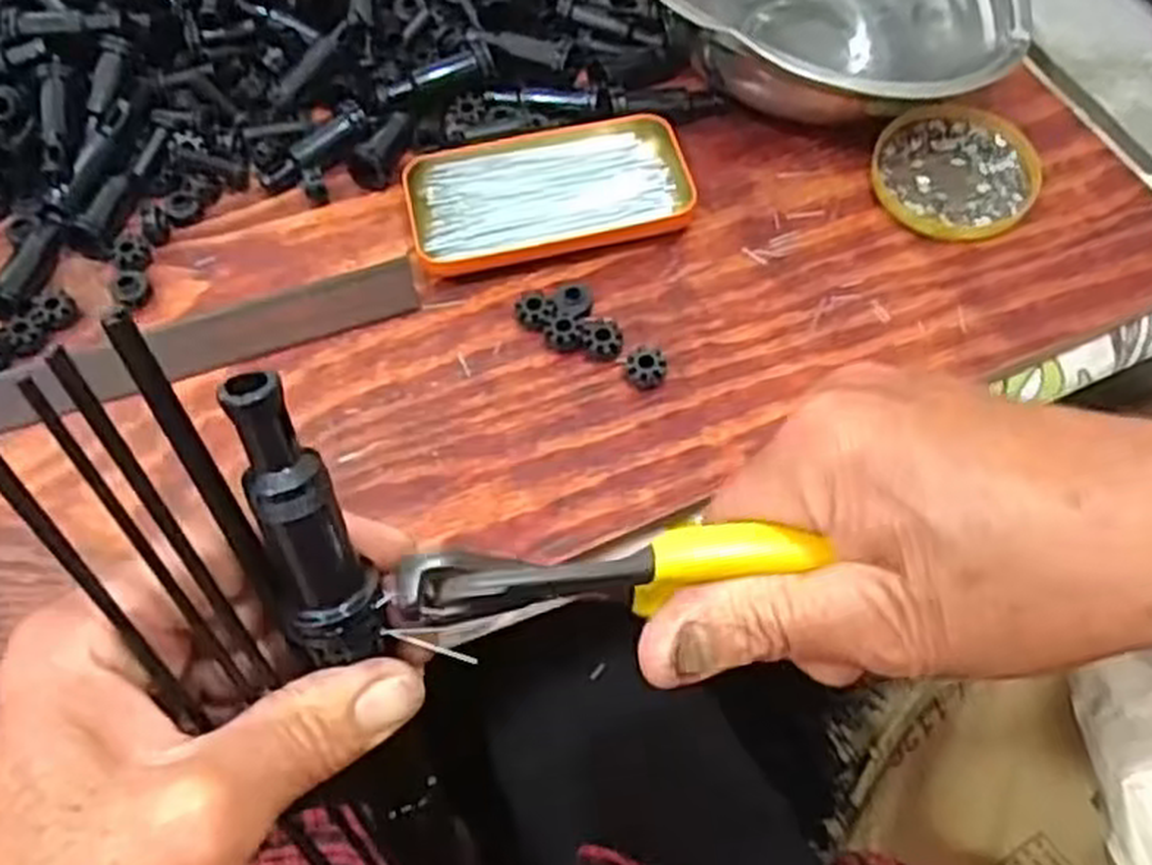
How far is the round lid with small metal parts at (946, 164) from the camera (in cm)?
52.4
